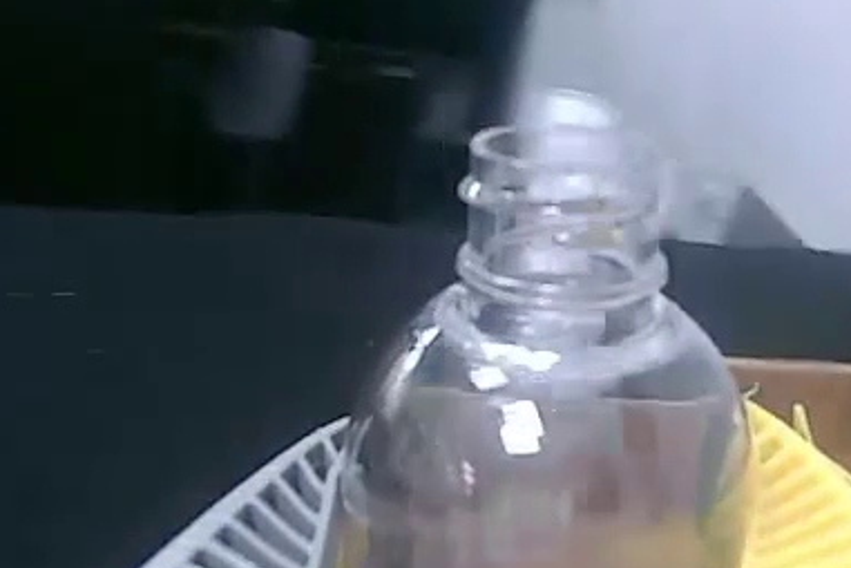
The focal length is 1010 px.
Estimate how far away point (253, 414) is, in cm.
35.5
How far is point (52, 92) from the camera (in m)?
0.66
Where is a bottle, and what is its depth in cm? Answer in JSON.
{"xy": [548, 448], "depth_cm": 9.5}
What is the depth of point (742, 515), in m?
0.10
